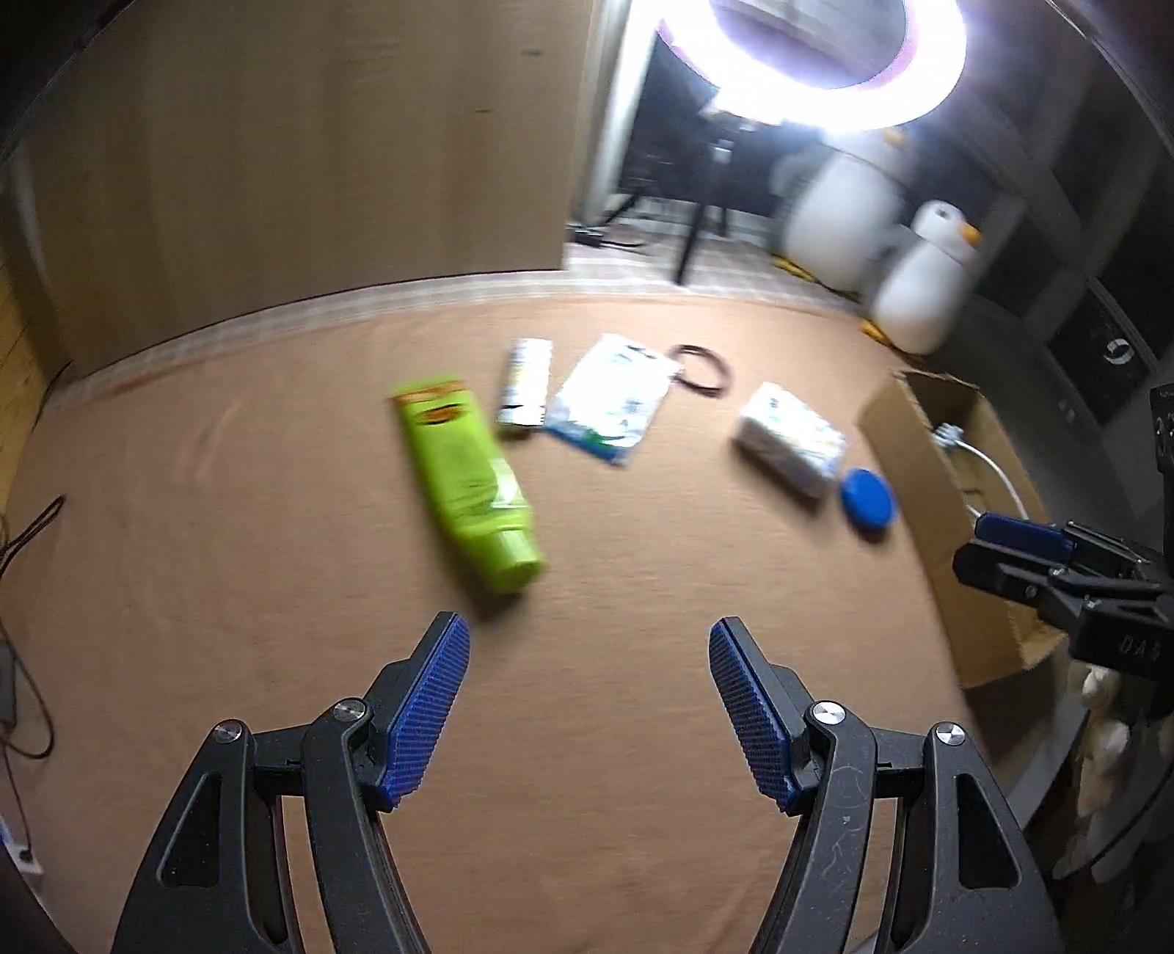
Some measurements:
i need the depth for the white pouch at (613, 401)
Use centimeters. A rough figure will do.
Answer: 29 centimeters
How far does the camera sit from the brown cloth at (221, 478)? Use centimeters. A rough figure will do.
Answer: 22 centimeters
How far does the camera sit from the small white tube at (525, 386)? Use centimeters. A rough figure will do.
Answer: 28 centimeters
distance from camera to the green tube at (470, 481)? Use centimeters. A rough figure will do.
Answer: 24 centimeters
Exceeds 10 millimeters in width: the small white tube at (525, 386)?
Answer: yes
